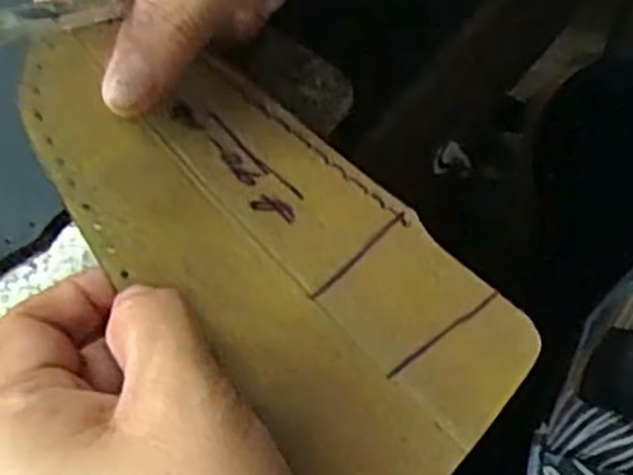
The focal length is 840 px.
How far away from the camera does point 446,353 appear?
0.251m

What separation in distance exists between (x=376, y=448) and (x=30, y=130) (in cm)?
13.0

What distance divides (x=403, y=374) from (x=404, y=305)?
0.068ft

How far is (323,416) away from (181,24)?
11.5 cm

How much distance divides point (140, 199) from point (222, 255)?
0.091ft

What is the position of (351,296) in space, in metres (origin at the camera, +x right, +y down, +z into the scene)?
(0.011, 0.017, 0.249)

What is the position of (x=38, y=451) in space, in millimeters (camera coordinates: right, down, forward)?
(-59, 46, 182)

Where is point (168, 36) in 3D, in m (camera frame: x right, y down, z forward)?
(-0.040, -0.055, 0.232)

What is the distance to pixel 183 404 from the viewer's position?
185mm

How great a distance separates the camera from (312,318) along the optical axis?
0.804 ft

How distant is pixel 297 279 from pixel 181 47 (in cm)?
7.3

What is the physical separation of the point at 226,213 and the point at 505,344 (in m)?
0.093

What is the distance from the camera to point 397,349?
0.813 ft

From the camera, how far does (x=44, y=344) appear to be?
0.692 ft

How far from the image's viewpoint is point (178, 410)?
18.4 centimetres

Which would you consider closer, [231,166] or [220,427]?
[220,427]

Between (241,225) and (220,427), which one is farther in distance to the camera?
(241,225)

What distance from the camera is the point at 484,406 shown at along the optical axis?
24.8 centimetres

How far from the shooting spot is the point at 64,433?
18.5 centimetres

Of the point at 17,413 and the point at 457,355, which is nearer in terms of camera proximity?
the point at 17,413

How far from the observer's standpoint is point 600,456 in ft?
1.023
